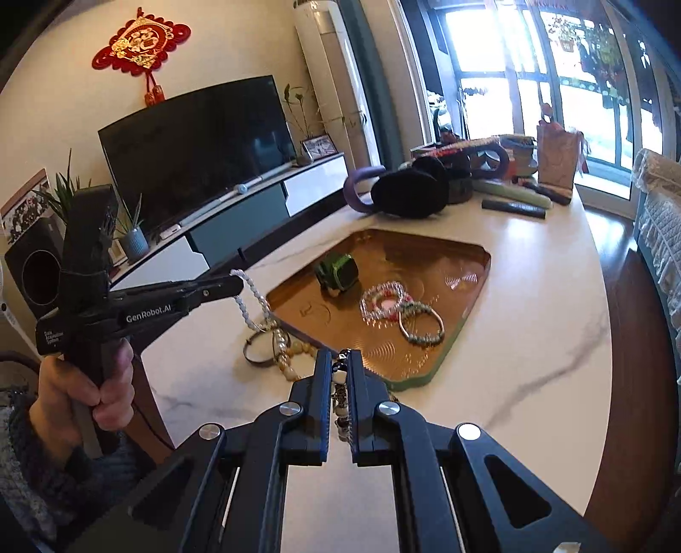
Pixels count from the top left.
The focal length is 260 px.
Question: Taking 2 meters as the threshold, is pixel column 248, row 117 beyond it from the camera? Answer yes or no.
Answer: No.

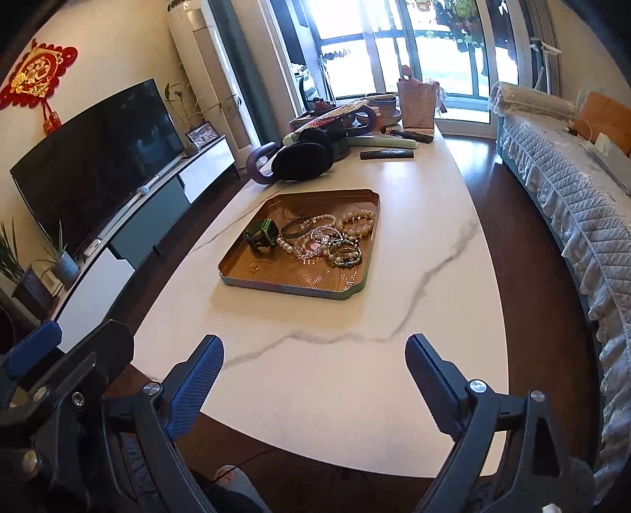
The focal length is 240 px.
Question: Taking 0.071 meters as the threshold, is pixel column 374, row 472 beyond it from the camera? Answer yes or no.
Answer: Yes.

